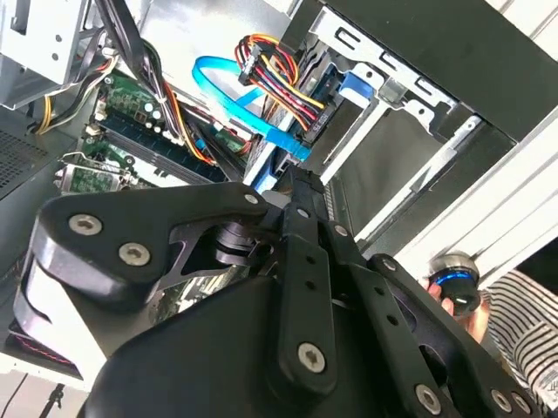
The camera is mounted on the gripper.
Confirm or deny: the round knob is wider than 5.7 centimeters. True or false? True.
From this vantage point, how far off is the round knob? Approximately 42.5 centimeters.
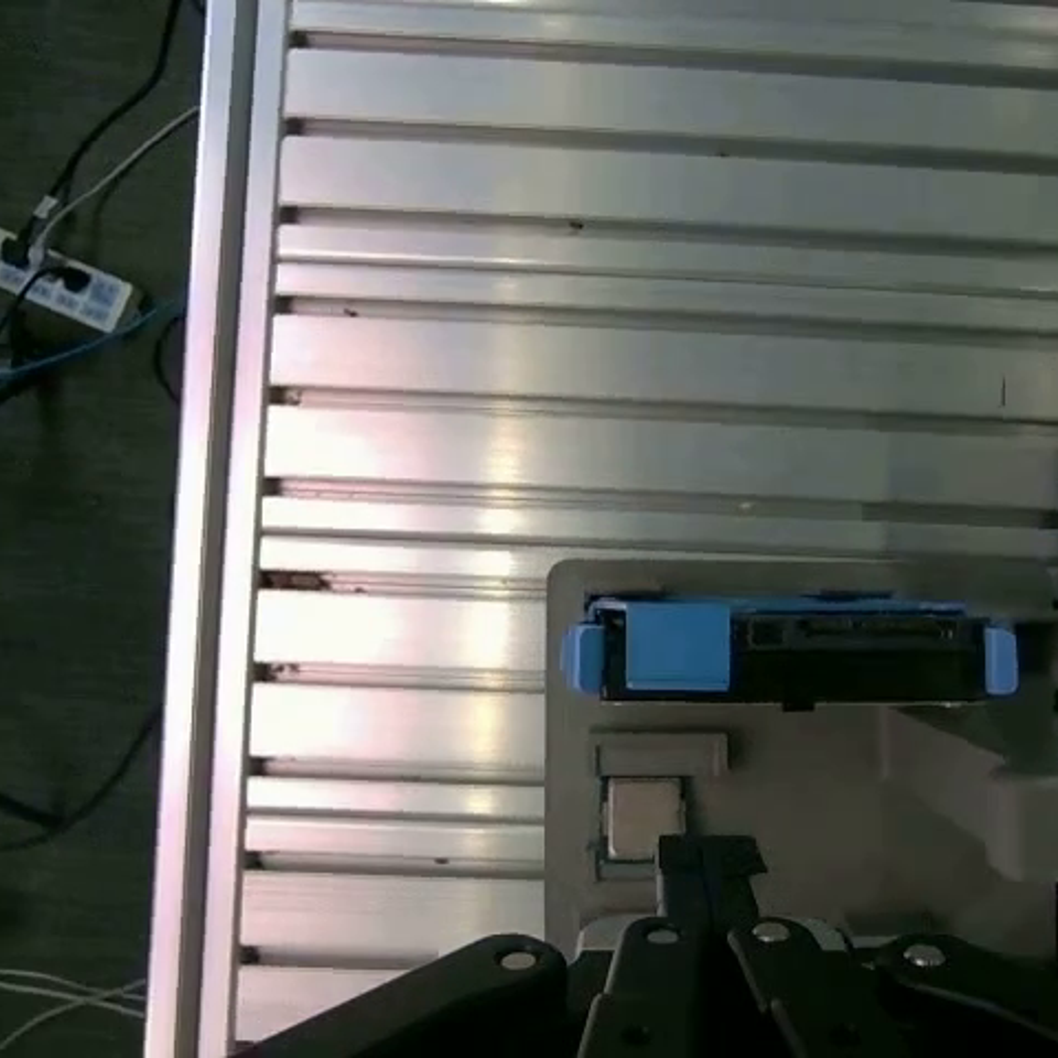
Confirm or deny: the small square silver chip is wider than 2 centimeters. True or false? True.
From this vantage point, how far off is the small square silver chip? Approximately 35.8 centimeters.
